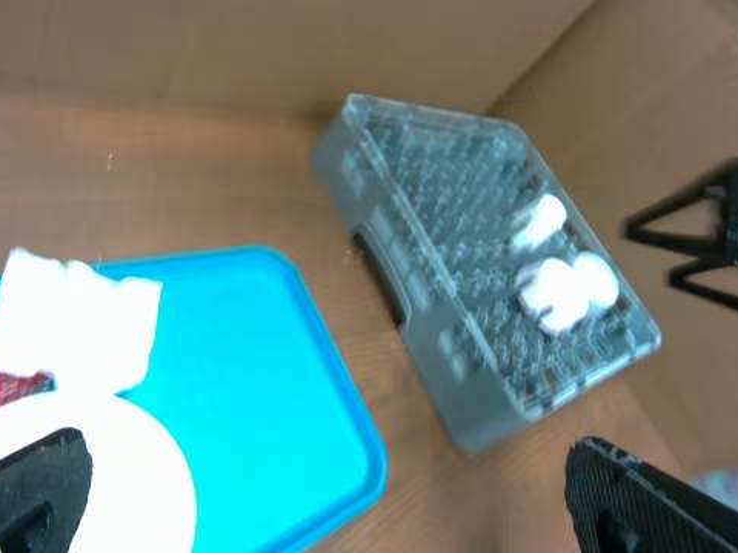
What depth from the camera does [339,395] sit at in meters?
0.553

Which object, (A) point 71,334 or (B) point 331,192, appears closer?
(A) point 71,334

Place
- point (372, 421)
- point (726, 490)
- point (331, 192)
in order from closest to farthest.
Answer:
point (372, 421)
point (331, 192)
point (726, 490)

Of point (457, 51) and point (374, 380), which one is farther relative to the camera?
point (457, 51)

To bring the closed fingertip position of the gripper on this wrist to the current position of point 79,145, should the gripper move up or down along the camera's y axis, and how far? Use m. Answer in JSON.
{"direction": "up", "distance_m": 0.176}

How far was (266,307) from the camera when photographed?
1.819 ft

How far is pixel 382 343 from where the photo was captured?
2.092 ft

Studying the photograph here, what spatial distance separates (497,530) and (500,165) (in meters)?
0.642

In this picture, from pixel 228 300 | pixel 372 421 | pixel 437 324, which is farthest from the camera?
pixel 437 324

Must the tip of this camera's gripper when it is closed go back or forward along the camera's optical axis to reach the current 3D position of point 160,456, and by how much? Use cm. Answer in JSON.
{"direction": "forward", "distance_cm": 30.1}

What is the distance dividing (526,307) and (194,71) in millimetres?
590

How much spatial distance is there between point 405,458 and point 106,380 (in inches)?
13.08

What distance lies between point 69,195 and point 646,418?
98.4 cm

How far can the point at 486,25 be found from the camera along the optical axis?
0.788m

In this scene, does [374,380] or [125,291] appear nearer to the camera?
[125,291]

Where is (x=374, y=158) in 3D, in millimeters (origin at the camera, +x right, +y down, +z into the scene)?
(6, -157, 673)

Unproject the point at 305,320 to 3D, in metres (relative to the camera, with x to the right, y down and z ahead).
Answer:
(-0.075, 0.051, 0.577)

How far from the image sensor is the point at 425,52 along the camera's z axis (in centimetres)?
78.0

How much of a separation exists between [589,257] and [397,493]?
568 millimetres

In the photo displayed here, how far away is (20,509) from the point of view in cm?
7.0

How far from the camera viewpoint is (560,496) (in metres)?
0.692

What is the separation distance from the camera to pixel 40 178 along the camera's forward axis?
1.542 ft

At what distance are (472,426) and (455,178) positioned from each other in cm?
42.5

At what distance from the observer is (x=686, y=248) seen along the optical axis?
1.132 feet

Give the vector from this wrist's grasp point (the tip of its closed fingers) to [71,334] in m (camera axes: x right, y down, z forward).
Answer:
(-0.240, 0.014, 0.302)

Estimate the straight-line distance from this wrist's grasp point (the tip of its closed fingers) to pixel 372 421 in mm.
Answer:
490

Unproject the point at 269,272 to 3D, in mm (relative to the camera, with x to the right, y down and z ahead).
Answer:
(-118, -4, 583)
